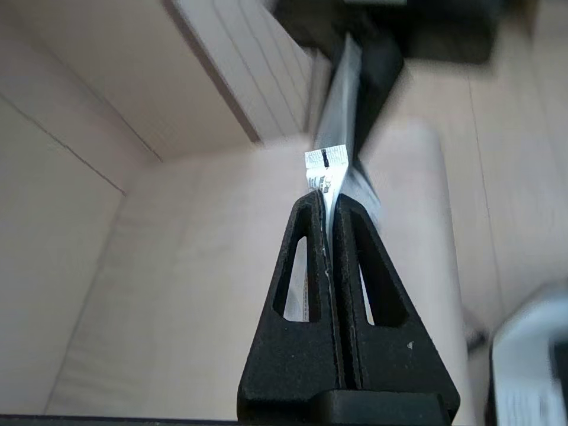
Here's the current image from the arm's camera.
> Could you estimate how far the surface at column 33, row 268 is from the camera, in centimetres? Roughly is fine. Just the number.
36
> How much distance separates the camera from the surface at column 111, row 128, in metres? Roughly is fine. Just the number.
0.43
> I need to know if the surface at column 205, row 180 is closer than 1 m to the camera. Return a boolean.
True
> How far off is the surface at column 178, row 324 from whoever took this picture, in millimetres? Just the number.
348
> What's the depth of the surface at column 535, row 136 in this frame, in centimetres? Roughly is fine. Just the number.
109
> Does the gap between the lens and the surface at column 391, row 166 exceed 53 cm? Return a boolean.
False
